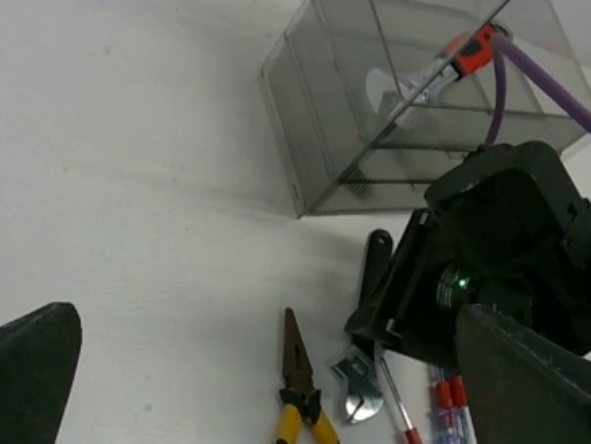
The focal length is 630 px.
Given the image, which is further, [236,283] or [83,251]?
[236,283]

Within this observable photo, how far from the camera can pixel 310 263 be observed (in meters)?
0.533

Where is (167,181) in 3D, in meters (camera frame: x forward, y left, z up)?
(0.507, 0.103, 0.032)

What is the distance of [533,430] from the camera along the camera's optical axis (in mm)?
103

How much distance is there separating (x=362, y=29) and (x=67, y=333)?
0.393 meters

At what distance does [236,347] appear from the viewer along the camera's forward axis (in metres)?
0.462

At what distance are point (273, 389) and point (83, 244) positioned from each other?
0.173 metres

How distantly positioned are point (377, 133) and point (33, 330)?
1.210 feet

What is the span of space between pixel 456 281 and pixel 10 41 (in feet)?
1.280

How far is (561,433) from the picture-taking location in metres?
0.092

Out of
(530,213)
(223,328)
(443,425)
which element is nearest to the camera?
(530,213)

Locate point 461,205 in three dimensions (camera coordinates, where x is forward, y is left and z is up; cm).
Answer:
(33.1, -8.7, 0.8)

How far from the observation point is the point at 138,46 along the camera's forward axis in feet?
1.850

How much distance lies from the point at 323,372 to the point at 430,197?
20.0cm

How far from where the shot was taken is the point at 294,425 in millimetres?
441

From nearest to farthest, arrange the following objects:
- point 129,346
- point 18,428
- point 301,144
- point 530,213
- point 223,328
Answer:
point 18,428 → point 530,213 → point 129,346 → point 223,328 → point 301,144

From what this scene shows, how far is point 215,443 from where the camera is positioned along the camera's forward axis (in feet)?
1.379

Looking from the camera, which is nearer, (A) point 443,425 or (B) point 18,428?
(B) point 18,428

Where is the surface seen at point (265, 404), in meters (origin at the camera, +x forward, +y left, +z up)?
(0.451, 0.022, -0.132)

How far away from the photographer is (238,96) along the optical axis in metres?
0.590

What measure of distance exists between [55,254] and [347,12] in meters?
0.284

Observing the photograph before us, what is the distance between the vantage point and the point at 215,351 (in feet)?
1.488

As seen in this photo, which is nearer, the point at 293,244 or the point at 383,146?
the point at 383,146
